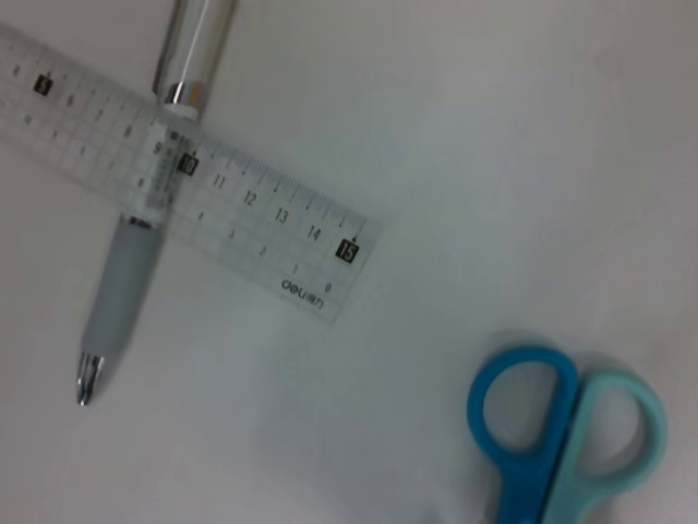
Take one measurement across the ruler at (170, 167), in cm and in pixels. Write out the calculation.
Physical size ≈ 3.1 cm
Edges: (141, 221), (194, 124)
Apparent size = √((194 - 141)² + (221 - 124)²) = 111 px
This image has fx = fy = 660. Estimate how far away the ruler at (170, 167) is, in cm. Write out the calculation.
Distance = focal length · physical size / apparent size = 660 · 3.1 / 111 = 18.4 cm
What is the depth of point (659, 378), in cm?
17.8
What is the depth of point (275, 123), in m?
0.186
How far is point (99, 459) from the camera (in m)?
0.193
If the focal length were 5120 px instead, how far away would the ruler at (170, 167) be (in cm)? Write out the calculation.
Distance = focal length · physical size / apparent size = 5120 · 3.1 / 111 = 143.0 cm
